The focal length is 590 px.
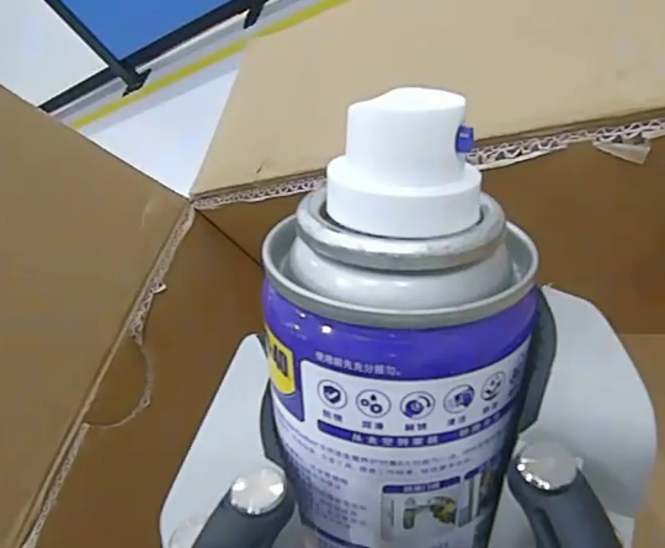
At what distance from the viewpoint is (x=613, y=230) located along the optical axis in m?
0.253

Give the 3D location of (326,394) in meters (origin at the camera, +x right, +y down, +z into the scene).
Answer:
(-0.001, 0.020, 0.097)

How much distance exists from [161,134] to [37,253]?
221.1 centimetres

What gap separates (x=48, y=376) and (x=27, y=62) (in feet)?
10.123

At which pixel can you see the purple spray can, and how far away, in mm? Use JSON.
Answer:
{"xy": [400, 328], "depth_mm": 89}

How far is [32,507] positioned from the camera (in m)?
0.295

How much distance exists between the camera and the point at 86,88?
3.047 m

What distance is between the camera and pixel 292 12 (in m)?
2.424

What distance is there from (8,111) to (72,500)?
0.646ft

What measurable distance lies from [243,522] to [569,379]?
0.058 metres

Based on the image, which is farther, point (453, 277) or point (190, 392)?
point (190, 392)

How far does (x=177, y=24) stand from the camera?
106.30 inches

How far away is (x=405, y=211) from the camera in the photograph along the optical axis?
92 mm

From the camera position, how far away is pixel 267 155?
34.2 cm

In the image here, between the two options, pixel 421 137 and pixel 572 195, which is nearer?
pixel 421 137

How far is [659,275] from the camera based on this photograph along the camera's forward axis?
26.4cm

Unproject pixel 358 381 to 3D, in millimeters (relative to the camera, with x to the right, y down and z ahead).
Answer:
(4, 18, 94)

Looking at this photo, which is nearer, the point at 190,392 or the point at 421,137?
the point at 421,137
